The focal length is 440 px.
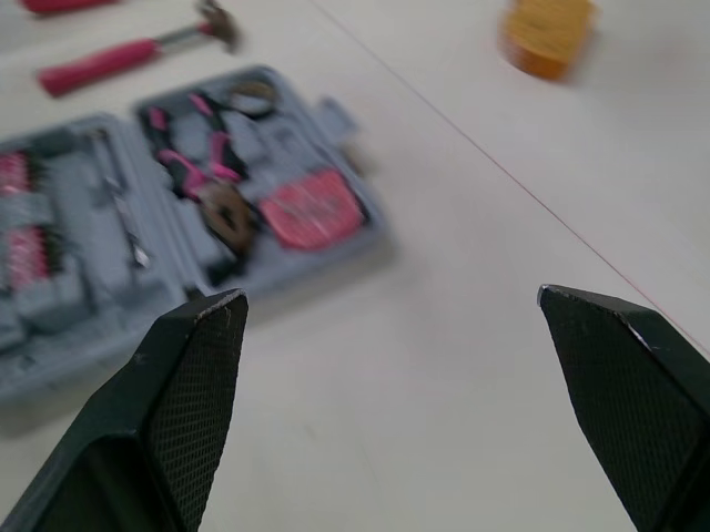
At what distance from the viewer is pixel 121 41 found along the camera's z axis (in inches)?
15.86

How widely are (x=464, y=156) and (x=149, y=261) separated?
0.751 feet

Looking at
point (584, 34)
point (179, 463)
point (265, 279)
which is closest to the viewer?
point (179, 463)

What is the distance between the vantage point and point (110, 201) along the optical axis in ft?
0.938

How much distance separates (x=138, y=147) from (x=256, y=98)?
9.9 centimetres

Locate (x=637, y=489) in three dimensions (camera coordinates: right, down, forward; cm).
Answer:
(4.5, 3.5, 6.8)

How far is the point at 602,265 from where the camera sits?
0.274 metres

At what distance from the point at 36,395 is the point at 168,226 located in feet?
0.370

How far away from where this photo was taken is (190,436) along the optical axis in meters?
0.066

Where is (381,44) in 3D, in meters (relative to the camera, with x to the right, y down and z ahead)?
(0.023, -0.208, 0.405)

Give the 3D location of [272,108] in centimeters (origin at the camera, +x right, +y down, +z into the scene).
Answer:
(-6.6, -12.4, 33.9)

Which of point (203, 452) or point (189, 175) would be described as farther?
point (189, 175)

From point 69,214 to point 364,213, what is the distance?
0.635ft

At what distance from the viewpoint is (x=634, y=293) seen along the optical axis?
0.864ft

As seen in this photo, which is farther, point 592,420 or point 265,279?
point 265,279

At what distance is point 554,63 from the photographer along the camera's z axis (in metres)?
0.373

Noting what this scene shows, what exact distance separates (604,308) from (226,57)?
402 millimetres

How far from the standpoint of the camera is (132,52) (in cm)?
37.9

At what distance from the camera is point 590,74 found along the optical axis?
0.381 metres

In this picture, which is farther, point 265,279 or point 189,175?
point 189,175

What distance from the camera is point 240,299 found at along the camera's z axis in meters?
0.100

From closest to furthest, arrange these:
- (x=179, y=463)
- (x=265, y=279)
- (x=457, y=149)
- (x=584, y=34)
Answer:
(x=179, y=463) < (x=265, y=279) < (x=457, y=149) < (x=584, y=34)

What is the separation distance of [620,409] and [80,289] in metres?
0.265
